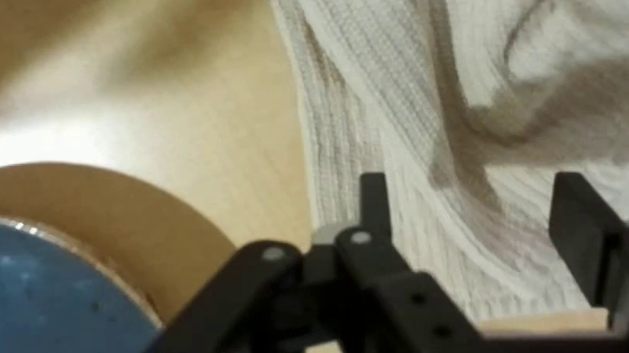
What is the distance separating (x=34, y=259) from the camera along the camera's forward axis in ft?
0.818

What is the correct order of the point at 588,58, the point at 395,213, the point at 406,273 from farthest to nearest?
the point at 395,213 → the point at 588,58 → the point at 406,273

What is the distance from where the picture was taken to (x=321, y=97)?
218mm

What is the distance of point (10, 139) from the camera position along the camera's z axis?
244 millimetres

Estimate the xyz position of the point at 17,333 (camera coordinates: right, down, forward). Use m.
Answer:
(-0.127, 0.067, 0.263)

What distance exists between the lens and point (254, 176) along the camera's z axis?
237 millimetres

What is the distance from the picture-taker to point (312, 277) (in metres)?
0.120

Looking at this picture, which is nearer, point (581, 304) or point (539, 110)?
point (539, 110)

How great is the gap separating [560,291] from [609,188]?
48mm

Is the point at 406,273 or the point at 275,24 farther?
the point at 275,24

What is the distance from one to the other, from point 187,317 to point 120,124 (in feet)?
0.503

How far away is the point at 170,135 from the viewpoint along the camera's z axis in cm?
23.6

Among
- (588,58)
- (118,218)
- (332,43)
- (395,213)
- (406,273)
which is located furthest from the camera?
(118,218)

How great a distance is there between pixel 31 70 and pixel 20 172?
43 mm

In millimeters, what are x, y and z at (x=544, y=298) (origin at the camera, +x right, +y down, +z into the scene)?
(95, 51, 231)

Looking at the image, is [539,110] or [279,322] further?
[539,110]

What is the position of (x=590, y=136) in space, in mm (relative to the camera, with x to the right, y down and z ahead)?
(104, -15, 207)

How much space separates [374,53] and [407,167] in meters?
0.047

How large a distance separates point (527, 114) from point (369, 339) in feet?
0.428

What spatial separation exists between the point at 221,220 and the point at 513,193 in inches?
4.70

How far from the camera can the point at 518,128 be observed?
0.207m

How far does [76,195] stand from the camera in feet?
0.812

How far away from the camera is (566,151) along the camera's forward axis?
0.690 ft
